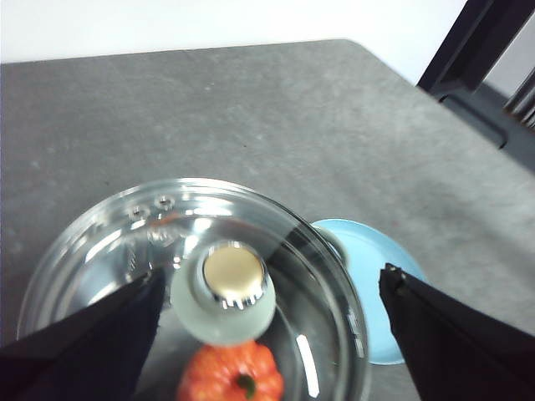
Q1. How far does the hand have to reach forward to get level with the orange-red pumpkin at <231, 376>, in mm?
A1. 105 mm.

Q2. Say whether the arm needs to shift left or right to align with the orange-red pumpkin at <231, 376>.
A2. Left.

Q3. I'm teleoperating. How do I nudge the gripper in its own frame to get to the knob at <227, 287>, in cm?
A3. 2.8 cm to the left, 5.8 cm down, 8.1 cm forward.

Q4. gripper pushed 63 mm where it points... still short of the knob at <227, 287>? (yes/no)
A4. Yes.

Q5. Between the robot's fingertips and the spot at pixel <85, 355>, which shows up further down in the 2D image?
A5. The spot at pixel <85, 355>.

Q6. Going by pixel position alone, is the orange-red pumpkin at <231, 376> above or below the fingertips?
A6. Below.

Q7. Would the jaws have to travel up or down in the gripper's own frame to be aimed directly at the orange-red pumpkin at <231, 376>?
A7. Down.

